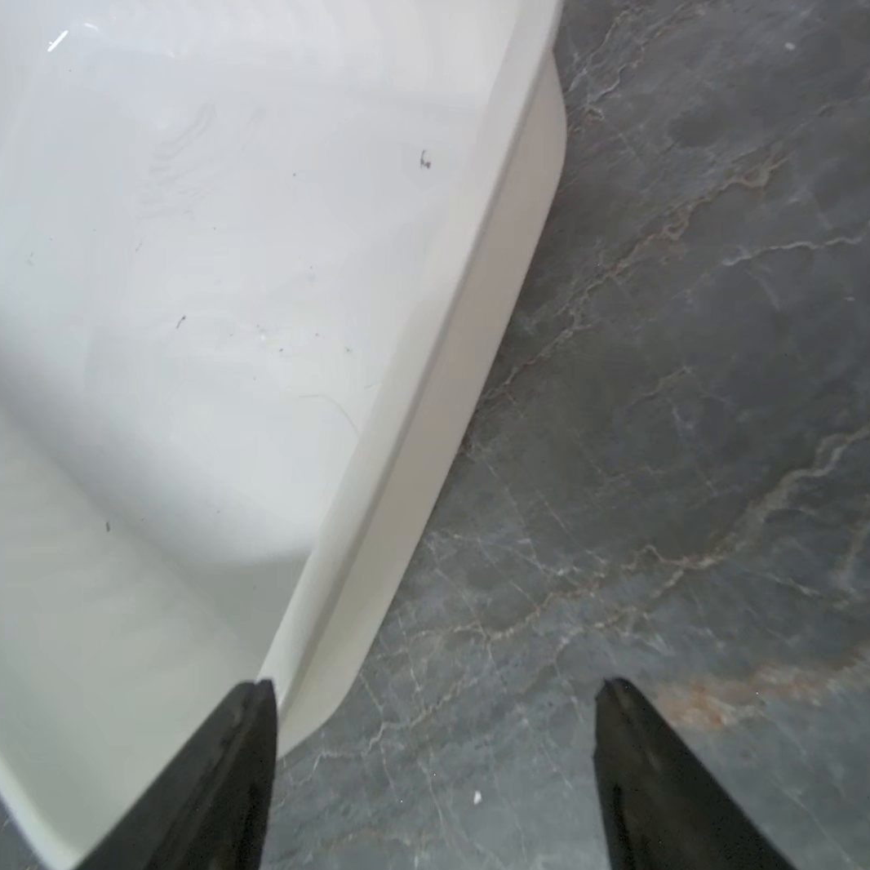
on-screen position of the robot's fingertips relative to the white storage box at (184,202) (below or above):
below
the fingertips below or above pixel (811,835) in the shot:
above
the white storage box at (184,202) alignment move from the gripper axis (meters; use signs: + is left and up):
(0.11, 0.05)
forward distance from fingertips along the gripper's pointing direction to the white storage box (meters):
0.19
